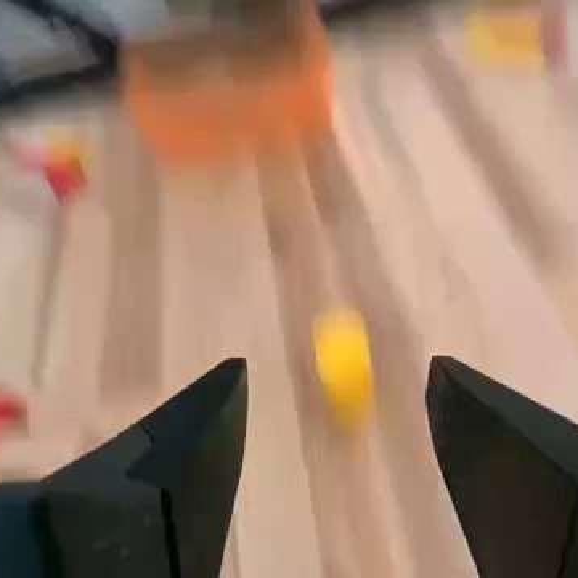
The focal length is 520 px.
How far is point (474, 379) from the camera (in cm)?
9.3
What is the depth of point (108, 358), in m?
0.371
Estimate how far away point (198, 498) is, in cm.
7.0
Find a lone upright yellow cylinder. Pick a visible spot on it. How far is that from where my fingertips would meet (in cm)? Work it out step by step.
Where the fingertips would meet: pixel (339, 383), depth ~ 10.9 cm
Lone upright yellow cylinder: pixel (344, 368), depth ~ 27.7 cm
Forward = object depth - fingertip depth = 27.7 - 10.9 = 16.8 cm
Right of the fingertips ~ 1.9 cm
Down from the fingertips ~ 2.1 cm
Straight-line distance = sqrt(forward**2 + right**2 + down**2) = sqrt(16.8**2 + 1.9**2 + 2.1**2) = 17.0 cm
